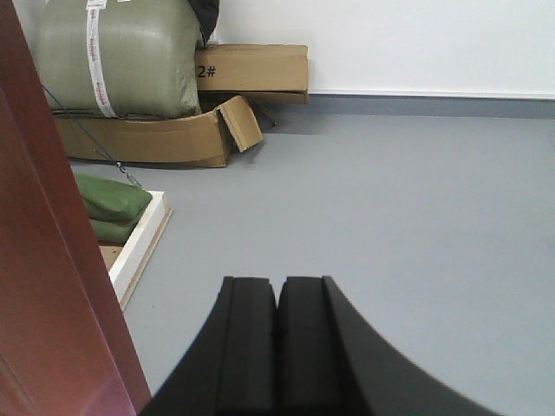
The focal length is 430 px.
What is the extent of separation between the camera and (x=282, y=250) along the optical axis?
144.6 cm

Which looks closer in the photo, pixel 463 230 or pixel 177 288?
pixel 177 288

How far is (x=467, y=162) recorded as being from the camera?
1.86 meters

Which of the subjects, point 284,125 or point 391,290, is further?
point 284,125

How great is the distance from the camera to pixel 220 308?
0.358ft

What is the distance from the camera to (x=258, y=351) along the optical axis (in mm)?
95

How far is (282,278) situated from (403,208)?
0.58 metres

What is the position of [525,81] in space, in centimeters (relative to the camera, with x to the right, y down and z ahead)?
(119.2, -53.5, 206.0)

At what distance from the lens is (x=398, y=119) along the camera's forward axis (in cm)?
220.2

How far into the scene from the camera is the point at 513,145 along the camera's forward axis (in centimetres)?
196.6

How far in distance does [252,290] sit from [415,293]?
126.8 centimetres

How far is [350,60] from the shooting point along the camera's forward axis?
210.6 centimetres

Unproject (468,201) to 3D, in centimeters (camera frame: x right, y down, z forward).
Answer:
(73.0, 3.0, 163.4)

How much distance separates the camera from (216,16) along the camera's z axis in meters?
1.91

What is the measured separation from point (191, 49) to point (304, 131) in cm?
67.6

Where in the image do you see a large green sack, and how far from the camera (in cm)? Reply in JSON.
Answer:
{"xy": [121, 56], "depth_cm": 161.7}

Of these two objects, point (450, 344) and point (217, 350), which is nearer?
point (217, 350)

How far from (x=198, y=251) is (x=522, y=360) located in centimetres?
98.5
